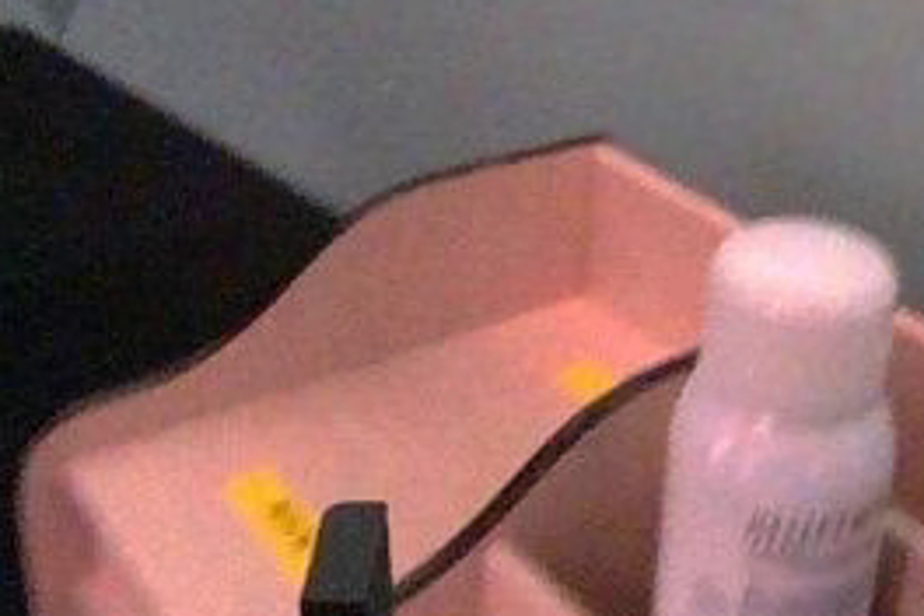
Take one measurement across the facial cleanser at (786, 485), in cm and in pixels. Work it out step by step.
Actual span ≈ 4.3 cm
Edges: (666, 469), (891, 499)
Span in pixels = sqrt((891 - 666)^2 + (499 - 469)^2) = 227 px
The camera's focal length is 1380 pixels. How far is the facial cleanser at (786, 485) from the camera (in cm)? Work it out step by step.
Depth = focal length * actual span / span in pixels = 1380 * 4.3 / 227 = 26.1 cm
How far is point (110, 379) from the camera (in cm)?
54.5
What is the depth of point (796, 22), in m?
0.463
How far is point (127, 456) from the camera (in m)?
0.363
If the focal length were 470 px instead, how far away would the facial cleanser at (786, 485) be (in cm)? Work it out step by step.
Depth = focal length * actual span / span in pixels = 470 * 4.3 / 227 = 8.9 cm
